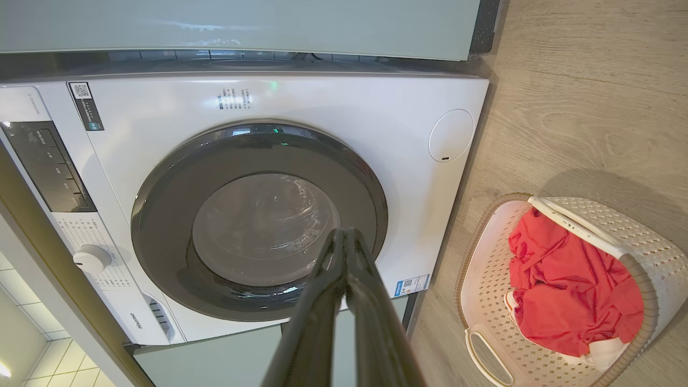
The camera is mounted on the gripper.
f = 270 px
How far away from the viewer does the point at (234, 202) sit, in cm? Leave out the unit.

51.9

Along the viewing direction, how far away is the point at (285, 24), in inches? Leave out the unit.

15.9

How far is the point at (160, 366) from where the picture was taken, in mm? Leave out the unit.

678

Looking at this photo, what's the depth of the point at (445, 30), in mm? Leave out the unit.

467

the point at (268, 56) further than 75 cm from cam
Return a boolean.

false

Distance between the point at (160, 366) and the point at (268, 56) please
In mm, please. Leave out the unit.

811

